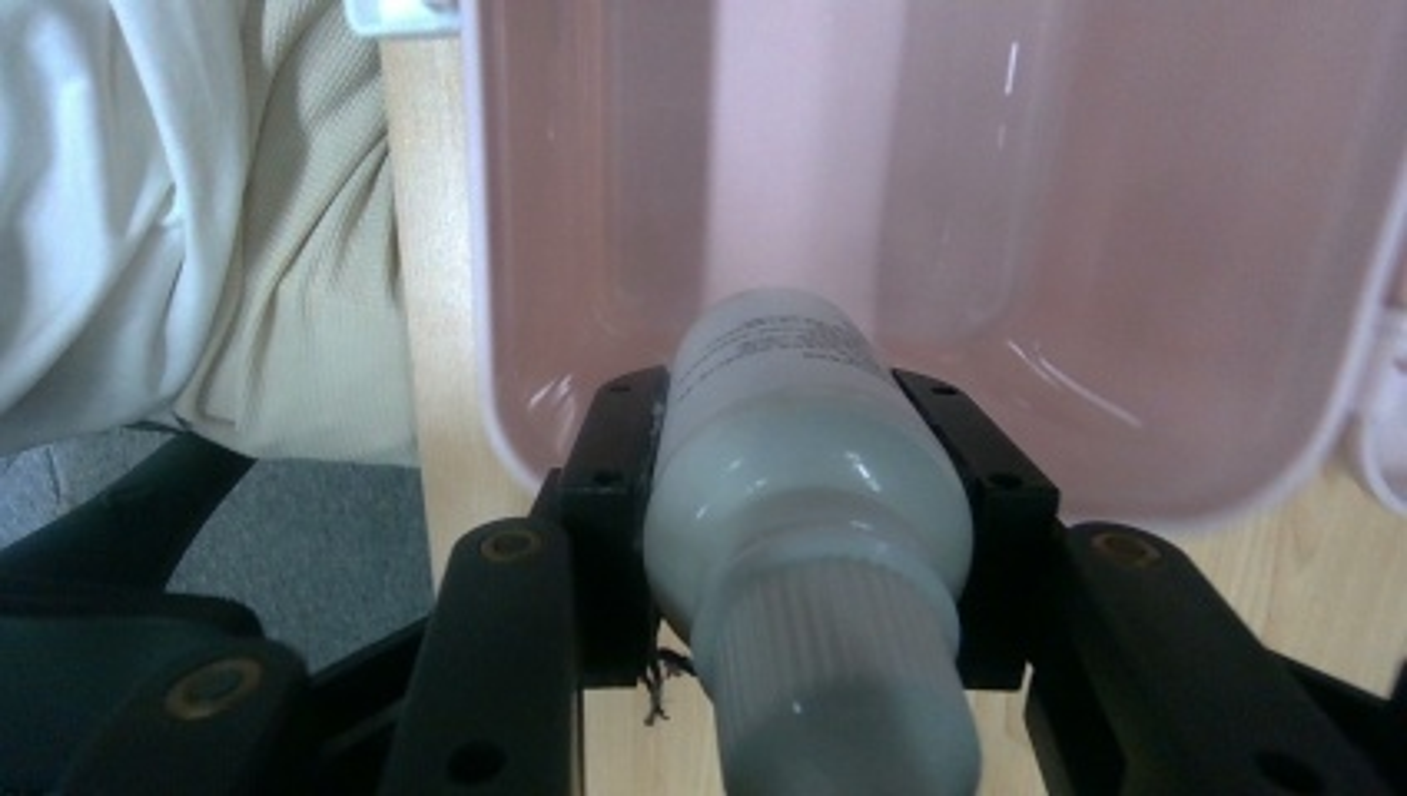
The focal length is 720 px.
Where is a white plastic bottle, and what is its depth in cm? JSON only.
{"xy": [808, 522], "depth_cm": 6.5}
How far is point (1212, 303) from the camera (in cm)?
16.7
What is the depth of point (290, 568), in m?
0.99
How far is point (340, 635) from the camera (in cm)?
102.4
